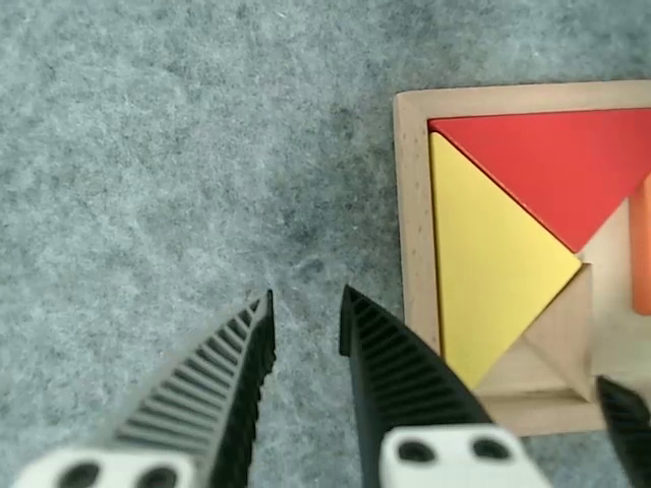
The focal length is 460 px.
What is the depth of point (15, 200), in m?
0.161
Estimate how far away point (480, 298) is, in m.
0.158
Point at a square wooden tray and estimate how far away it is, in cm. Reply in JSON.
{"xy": [545, 409], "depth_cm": 16.3}
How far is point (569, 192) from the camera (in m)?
0.159
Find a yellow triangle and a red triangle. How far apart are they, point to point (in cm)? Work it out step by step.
Yellow triangle: pixel (502, 266), depth: about 15.8 cm
Red triangle: pixel (571, 165), depth: about 15.9 cm
Gap across the image: about 4.2 cm
Depth gap = 15.9 - 15.8 = 0.1 cm
Total distance = sqrt(gap across the image^2 + depth gap^2) = sqrt(4.2^2 + 0.1^2) = 4.2 cm
